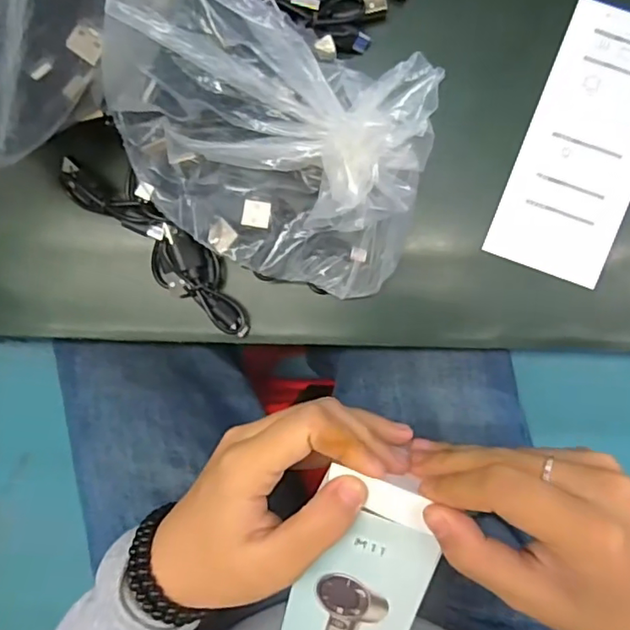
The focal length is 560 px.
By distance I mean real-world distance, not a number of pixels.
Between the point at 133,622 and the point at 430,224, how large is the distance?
227mm

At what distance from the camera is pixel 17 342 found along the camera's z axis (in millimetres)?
1089

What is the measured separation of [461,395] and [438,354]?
3.5 centimetres

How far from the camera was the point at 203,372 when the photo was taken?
0.549 m

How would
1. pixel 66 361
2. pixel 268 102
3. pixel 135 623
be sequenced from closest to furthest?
pixel 268 102 < pixel 135 623 < pixel 66 361

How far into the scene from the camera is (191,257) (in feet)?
0.863

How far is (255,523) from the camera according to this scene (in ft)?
0.779

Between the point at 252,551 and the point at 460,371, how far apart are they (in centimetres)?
23.5

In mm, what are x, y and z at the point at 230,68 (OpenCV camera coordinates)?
(-29, -87, 202)

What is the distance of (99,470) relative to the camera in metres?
0.472

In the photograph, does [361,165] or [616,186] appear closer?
[361,165]

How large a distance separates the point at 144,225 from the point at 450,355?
0.796ft

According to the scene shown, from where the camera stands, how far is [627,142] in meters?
0.260

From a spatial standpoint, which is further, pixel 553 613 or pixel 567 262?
pixel 567 262

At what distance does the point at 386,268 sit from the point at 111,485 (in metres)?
0.322

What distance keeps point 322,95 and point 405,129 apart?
0.107ft

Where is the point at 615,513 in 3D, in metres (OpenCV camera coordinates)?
(0.107, 0.071, 0.198)

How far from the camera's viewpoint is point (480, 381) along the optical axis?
0.419m

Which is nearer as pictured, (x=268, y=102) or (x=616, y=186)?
(x=268, y=102)

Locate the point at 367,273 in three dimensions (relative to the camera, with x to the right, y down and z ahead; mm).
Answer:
(25, -19, 264)

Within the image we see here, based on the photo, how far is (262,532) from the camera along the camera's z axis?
0.782 ft

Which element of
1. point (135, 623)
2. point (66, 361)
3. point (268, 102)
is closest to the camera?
point (268, 102)

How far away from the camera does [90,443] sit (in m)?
0.483
